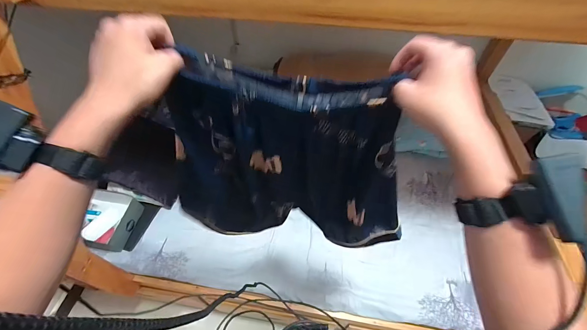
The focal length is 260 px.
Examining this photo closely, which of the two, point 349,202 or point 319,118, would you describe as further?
point 349,202

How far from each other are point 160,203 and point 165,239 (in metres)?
0.20

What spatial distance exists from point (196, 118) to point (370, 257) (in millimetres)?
1002

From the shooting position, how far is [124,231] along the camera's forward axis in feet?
3.87

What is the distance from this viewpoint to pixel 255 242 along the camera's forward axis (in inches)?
46.98

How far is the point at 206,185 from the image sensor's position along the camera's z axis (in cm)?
53.6

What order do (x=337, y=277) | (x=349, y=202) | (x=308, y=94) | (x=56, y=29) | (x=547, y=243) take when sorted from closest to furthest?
(x=547, y=243) < (x=308, y=94) < (x=349, y=202) < (x=56, y=29) < (x=337, y=277)

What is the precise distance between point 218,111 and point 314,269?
3.081ft

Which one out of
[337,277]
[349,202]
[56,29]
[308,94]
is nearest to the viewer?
[308,94]

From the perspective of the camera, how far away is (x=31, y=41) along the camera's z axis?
2.196ft

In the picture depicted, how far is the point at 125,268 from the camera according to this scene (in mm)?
1145

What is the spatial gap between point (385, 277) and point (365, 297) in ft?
0.45

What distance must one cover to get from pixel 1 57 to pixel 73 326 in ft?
2.95

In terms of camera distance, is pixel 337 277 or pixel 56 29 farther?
pixel 337 277

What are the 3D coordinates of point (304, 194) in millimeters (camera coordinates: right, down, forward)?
(23, 63, 554)

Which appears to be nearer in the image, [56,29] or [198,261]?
[56,29]

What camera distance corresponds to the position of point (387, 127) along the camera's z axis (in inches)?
15.89

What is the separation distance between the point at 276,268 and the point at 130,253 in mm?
668

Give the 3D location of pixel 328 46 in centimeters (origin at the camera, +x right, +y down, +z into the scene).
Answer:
(23.0, -77.3, 169.0)

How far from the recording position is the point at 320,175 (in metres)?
0.50

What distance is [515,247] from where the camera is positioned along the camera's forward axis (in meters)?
0.23

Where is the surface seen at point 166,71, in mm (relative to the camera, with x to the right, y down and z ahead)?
(-142, -104, 288)

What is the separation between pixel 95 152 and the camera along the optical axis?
0.26 meters
